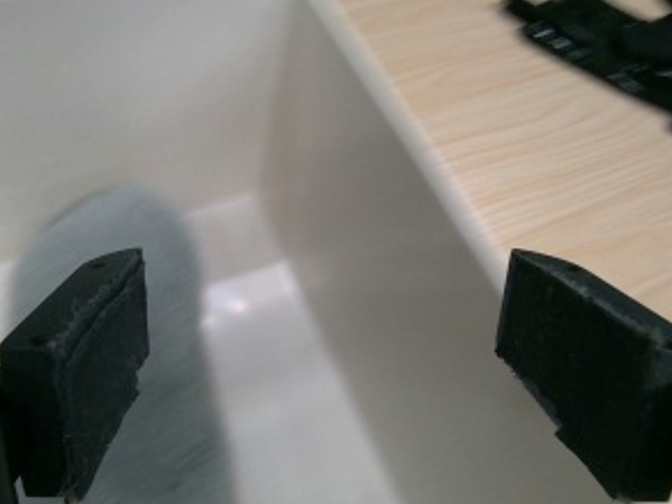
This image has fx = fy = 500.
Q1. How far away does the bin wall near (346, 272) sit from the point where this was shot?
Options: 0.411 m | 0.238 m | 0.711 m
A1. 0.238 m

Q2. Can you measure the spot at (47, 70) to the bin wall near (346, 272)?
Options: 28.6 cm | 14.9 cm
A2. 14.9 cm

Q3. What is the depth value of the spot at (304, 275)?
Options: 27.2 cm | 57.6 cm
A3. 27.2 cm

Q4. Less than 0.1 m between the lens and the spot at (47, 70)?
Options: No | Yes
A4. No

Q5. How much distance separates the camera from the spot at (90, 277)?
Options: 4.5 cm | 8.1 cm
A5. 8.1 cm

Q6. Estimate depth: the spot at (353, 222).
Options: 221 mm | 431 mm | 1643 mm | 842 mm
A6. 221 mm

